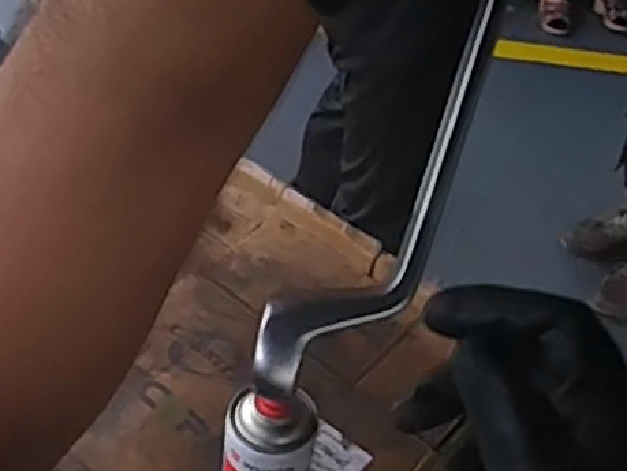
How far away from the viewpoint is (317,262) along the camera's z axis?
3.100ft

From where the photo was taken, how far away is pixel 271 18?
0.693 ft

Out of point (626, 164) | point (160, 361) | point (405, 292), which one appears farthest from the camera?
point (626, 164)

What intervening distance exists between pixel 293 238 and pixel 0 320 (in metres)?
0.73

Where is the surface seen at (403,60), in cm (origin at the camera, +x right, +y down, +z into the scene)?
(13.9, -27.1, 135.0)

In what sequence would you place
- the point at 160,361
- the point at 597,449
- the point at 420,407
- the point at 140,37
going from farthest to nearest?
1. the point at 160,361
2. the point at 420,407
3. the point at 597,449
4. the point at 140,37

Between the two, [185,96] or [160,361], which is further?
[160,361]

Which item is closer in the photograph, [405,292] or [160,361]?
[405,292]

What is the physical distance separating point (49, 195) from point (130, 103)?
0.04 metres

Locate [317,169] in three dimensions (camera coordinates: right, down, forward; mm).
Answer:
(8, -155, 2042)

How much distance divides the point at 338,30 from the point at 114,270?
1182 millimetres

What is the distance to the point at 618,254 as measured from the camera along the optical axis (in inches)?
85.38

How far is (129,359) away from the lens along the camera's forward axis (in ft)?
0.93

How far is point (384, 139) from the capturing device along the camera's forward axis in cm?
142.0

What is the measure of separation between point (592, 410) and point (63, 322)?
0.17m

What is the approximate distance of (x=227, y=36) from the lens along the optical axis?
20.9 cm

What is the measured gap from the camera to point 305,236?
0.96m

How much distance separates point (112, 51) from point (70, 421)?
142mm

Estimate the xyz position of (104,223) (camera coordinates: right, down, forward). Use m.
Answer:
(-0.058, -0.003, 0.231)

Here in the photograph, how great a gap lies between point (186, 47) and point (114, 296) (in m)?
0.08

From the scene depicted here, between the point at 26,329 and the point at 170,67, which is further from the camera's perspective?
the point at 26,329

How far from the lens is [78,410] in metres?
0.29

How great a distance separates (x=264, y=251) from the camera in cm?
97.0
